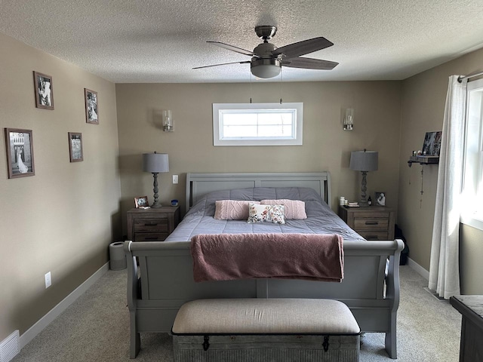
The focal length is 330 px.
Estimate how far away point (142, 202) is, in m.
4.54
